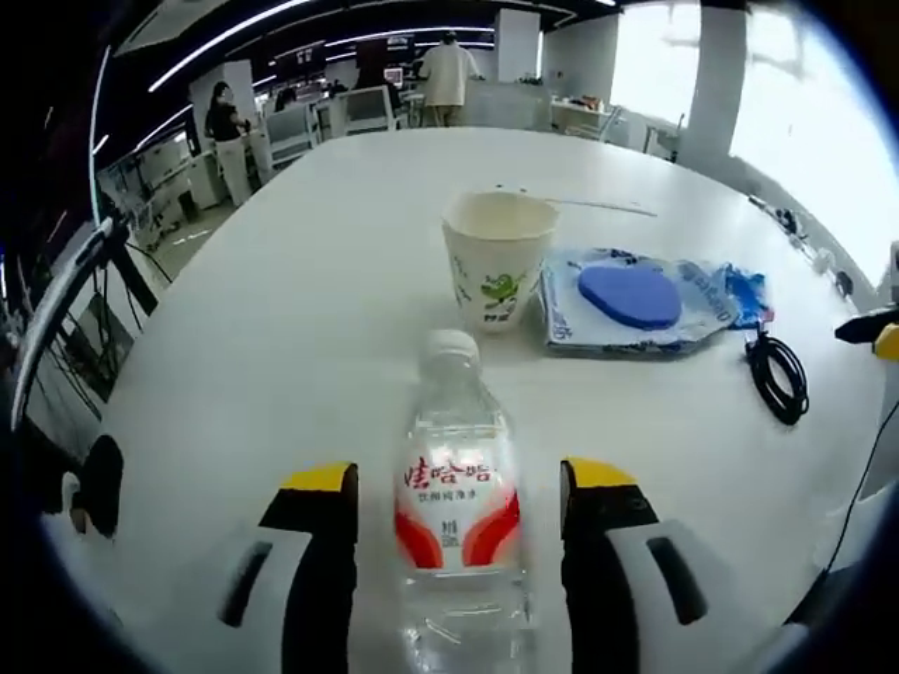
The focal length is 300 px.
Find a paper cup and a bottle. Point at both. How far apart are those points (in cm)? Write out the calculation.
Paper cup: at (495, 249), depth: about 15.1 cm
Bottle: at (457, 513), depth: about 8.6 cm
Offset in the image plane: about 10.6 cm
Depth offset = 15.1 - 8.6 = 6.5 cm
Distance = sqrt(offset in the image plane^2 + depth offset^2) = sqrt(10.6^2 + 6.5^2) = 12.4 cm
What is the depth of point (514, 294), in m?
0.180
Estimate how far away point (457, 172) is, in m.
0.440
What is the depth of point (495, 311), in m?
0.190
